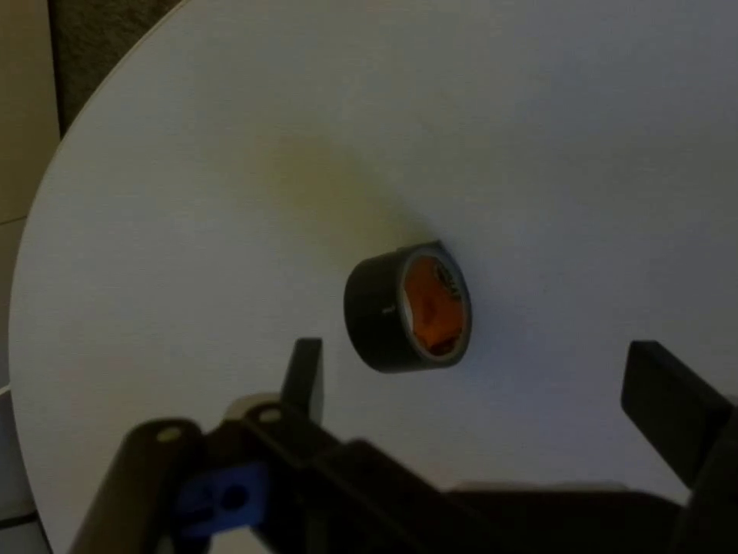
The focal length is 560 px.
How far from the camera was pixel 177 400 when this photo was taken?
1.332ft

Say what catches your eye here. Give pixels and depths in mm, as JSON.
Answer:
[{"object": "tape", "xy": [400, 312], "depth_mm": 195}]

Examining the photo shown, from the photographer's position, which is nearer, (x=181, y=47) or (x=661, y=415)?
(x=661, y=415)

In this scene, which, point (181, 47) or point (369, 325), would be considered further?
point (181, 47)

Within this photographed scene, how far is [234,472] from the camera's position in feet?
0.364

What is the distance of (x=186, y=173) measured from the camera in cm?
30.5

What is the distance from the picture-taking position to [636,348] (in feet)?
0.505

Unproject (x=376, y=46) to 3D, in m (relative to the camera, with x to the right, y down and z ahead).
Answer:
(0.003, -0.086, 0.212)

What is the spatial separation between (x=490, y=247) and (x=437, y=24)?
0.269ft

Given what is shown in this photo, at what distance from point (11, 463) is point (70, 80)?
121.6 centimetres

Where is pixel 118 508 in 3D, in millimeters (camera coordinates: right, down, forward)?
(-39, 36, 88)

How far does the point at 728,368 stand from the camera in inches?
7.19

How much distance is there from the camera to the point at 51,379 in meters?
0.534

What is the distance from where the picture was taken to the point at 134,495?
0.298ft

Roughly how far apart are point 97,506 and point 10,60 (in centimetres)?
179.8

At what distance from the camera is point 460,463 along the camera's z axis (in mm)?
266

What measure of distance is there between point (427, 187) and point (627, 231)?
0.075 meters

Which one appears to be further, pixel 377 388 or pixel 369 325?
pixel 377 388
